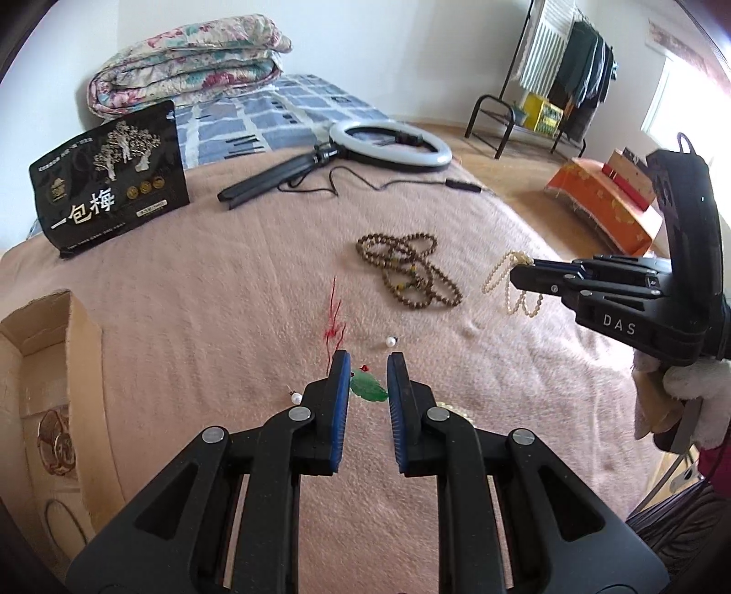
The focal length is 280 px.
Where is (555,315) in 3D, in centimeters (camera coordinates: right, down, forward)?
(24.2, 3.4, 30.3)

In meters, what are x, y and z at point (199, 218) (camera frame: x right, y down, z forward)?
(-0.215, -0.089, 0.307)

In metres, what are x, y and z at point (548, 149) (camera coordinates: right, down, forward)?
(1.870, -1.428, 2.192)

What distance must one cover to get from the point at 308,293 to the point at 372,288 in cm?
6.4

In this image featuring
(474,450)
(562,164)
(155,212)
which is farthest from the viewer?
(562,164)

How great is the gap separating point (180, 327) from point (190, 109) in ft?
2.74

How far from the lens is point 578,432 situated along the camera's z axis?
0.20 meters

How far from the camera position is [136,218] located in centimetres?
27.4

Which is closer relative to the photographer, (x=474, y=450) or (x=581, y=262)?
(x=474, y=450)

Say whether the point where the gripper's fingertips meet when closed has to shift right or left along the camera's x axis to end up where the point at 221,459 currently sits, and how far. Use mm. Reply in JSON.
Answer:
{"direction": "left", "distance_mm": 38}

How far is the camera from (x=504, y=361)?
0.25 meters

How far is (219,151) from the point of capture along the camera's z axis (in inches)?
17.85

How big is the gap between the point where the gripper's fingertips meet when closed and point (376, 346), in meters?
0.11

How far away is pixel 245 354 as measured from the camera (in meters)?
0.21

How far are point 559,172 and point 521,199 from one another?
1.217 feet

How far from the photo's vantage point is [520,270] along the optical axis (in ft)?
0.59

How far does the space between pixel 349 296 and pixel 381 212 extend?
15.1cm

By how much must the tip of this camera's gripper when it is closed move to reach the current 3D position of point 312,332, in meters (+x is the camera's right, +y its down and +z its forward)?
(-0.047, 0.003, 0.108)

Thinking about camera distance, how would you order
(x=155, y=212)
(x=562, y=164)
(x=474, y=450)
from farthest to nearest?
(x=562, y=164) > (x=155, y=212) > (x=474, y=450)

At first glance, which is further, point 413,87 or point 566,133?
point 566,133

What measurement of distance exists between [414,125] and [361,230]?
1.66 metres

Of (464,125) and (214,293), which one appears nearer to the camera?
(214,293)

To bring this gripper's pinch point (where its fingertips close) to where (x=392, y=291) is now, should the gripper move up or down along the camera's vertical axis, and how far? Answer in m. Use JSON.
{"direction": "up", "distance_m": 0.032}

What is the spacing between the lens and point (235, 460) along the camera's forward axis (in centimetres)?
6.2

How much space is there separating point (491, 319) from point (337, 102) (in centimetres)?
84.5

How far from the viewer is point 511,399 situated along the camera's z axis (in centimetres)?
22.5

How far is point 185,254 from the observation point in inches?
10.53
